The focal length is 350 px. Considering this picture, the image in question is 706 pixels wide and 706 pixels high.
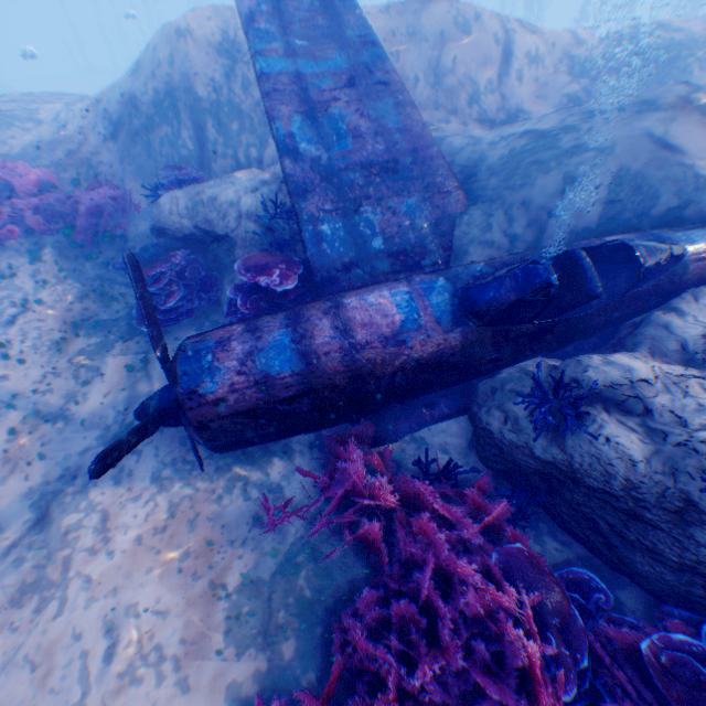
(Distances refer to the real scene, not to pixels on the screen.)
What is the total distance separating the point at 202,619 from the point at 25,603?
5.51ft

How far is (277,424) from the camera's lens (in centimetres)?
369

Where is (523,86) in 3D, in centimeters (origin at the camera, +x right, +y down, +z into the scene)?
(363, -567, 751)

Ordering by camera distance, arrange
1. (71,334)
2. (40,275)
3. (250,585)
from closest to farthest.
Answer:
(250,585) < (71,334) < (40,275)

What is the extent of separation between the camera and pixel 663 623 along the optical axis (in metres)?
2.96

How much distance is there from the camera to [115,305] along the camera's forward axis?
652 centimetres

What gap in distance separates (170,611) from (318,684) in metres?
1.48

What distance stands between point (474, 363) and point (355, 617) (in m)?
2.68

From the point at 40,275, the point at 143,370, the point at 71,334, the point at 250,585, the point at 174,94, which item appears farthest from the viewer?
the point at 174,94

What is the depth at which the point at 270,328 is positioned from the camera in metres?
3.63

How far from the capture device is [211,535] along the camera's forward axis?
3.72 meters

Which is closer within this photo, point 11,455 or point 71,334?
point 11,455

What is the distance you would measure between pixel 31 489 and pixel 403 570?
4276 millimetres

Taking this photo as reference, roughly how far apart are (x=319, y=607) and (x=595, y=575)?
9.01 feet

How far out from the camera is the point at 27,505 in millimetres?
3934

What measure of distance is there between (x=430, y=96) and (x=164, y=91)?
579 centimetres

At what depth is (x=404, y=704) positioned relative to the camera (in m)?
2.80

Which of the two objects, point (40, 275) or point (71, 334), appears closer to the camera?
point (71, 334)

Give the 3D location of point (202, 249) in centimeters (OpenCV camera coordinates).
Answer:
(-278, -190, 651)

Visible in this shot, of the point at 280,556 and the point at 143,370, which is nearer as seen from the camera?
the point at 280,556

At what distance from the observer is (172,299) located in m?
5.71

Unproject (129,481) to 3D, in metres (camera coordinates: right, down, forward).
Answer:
(-2.63, 1.51, 4.16)

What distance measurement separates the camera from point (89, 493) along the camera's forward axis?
13.3 ft
